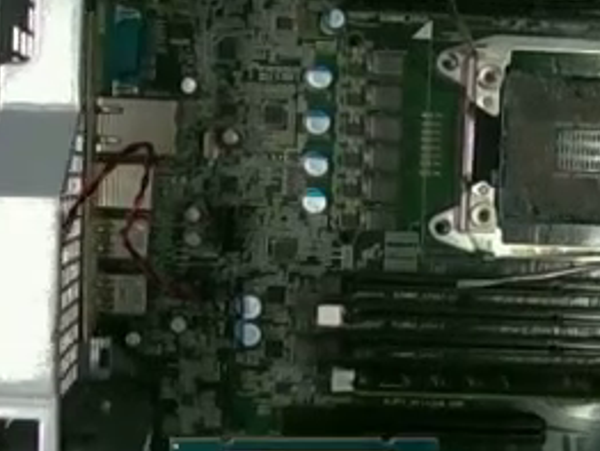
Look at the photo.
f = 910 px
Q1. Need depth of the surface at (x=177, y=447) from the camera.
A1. 0.15 metres

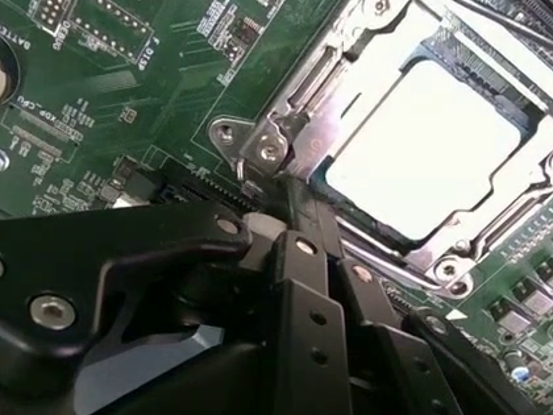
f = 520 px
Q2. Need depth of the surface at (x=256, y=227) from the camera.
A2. 0.13 metres

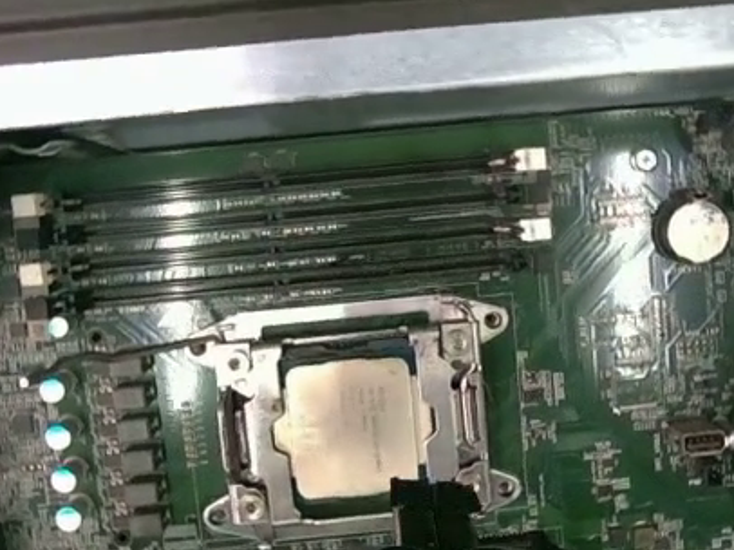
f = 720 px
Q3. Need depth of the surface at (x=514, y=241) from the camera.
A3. 0.22 metres

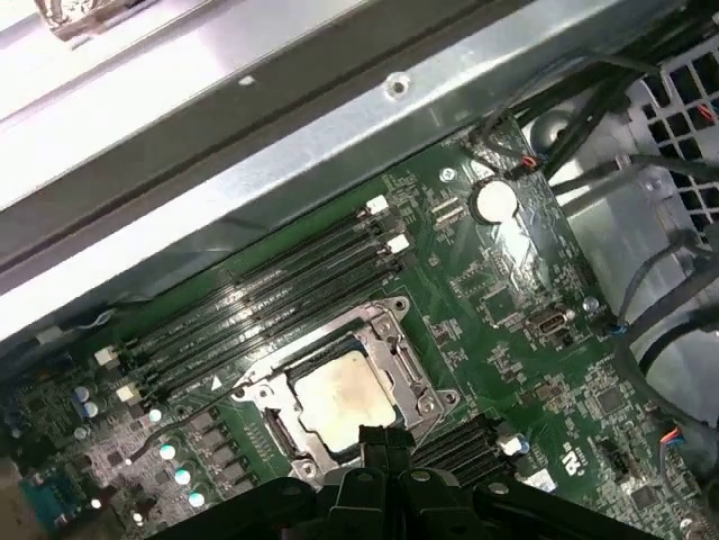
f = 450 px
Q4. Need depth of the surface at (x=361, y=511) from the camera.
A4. 0.10 metres

